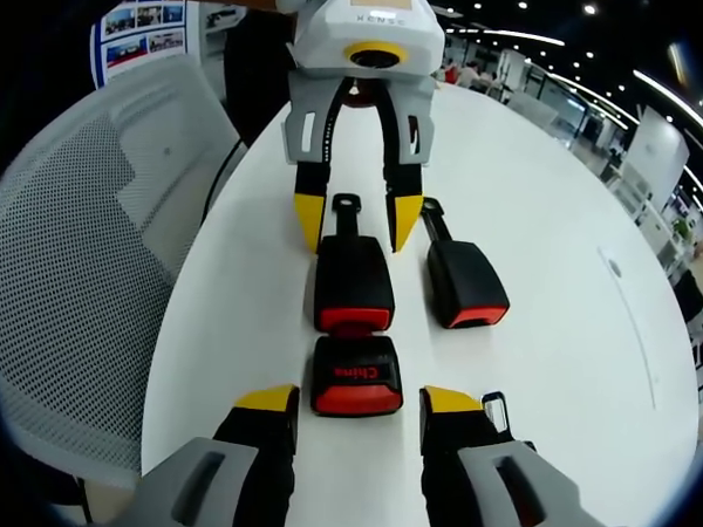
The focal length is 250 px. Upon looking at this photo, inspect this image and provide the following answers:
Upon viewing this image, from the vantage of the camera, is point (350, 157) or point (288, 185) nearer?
point (288, 185)

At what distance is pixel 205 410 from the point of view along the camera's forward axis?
0.398 feet

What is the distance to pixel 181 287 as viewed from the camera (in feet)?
0.584

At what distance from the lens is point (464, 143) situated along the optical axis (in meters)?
0.429

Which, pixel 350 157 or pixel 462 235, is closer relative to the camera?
pixel 462 235

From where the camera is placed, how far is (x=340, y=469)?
0.110 meters

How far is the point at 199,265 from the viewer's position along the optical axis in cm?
19.4

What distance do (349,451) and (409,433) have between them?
0.039 meters

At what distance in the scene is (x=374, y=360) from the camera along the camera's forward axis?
0.129 meters

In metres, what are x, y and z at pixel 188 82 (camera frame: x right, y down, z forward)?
(-0.229, -0.257, 0.221)

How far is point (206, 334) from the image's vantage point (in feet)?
0.512

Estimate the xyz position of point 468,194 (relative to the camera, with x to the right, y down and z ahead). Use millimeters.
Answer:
(155, -91, 296)

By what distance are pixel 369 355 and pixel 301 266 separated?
0.329 feet

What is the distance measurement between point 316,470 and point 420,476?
2.50 inches

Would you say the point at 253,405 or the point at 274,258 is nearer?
the point at 253,405

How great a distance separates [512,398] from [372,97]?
9.98 inches

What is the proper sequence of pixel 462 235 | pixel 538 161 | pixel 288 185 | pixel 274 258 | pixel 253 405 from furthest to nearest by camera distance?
1. pixel 538 161
2. pixel 288 185
3. pixel 462 235
4. pixel 274 258
5. pixel 253 405

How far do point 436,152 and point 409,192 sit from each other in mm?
258

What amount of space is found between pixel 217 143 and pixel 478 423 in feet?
1.331

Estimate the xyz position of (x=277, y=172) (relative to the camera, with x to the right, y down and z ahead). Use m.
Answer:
(-0.095, -0.116, 0.293)

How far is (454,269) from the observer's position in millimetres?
173

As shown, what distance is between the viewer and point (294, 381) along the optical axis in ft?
0.472

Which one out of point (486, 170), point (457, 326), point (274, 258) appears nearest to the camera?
point (457, 326)
